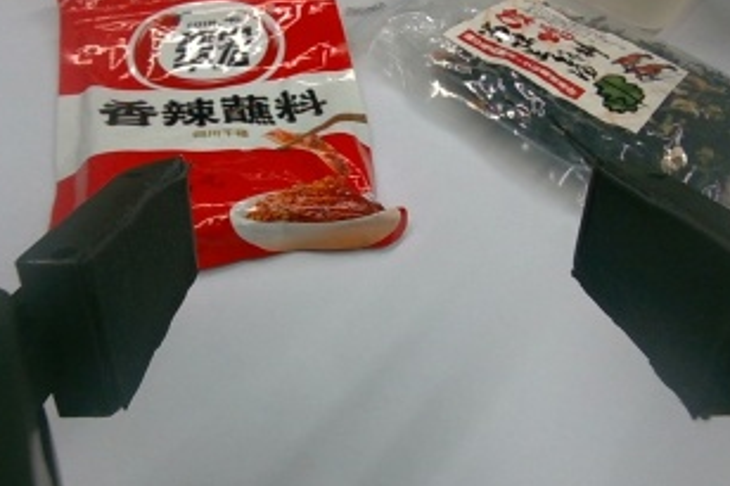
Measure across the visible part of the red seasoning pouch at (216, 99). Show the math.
Actual span ~ 15.3 cm
Edges: (58, 113), (356, 88)
Apparent span = sqrt((356 - 58)**2 + (113 - 88)**2) = 299 px
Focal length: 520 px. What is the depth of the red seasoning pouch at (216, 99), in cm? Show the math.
Distance from the camera = focal length * actual span / apparent span = 520 * 15.3 / 299 = 26.6 cm
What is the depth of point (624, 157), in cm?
25.6
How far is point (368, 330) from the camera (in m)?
0.20
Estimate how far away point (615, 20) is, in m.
0.37
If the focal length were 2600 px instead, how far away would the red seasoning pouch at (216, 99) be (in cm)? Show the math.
Distance from the camera = focal length * actual span / apparent span = 2600 * 15.3 / 299 = 133.0 cm
